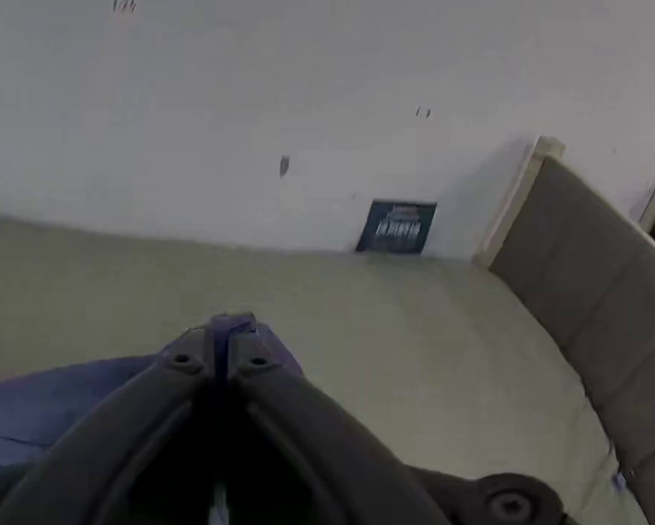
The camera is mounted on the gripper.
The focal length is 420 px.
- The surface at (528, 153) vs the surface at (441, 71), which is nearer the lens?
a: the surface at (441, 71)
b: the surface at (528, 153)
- a
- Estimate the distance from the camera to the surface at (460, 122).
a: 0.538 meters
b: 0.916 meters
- b
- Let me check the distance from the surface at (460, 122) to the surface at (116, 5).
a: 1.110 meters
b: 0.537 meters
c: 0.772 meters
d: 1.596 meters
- c
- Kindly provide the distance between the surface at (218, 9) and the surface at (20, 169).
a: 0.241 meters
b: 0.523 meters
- b
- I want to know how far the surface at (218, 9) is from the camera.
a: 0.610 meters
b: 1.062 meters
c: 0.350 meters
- a
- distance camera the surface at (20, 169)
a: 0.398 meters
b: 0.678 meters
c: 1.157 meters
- b
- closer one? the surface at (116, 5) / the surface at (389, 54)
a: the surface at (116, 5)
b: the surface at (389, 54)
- a
